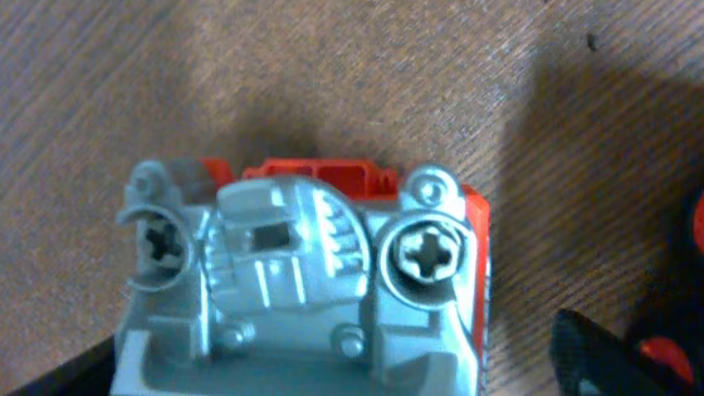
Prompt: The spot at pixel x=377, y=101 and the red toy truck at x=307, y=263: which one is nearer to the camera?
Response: Comparing how far the spot at pixel x=377, y=101 and the red toy truck at x=307, y=263 are from the camera, the nearer is the red toy truck at x=307, y=263.

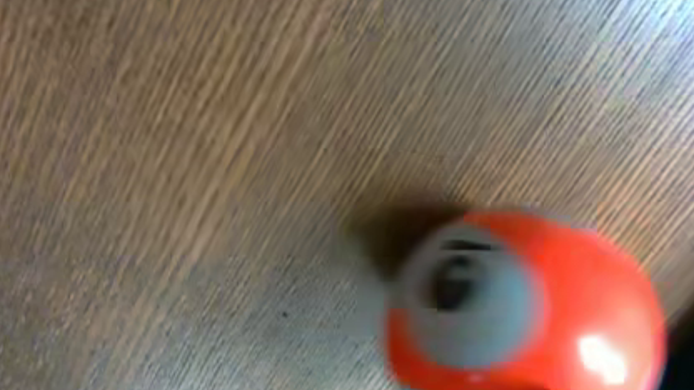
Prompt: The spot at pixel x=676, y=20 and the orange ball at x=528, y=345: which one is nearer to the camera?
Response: Comparing how far the spot at pixel x=676, y=20 and the orange ball at x=528, y=345 are from the camera, the nearer is the orange ball at x=528, y=345.

